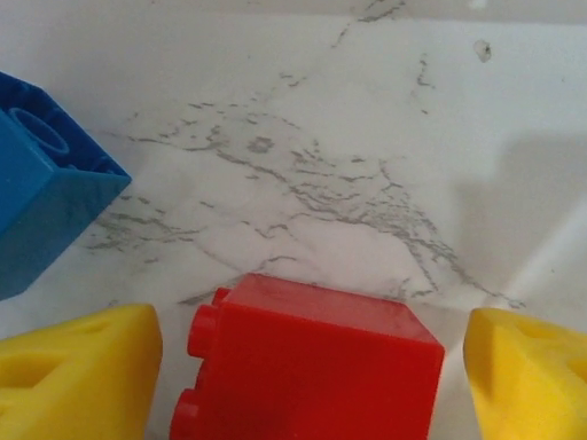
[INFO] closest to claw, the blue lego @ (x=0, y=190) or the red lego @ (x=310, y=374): red lego
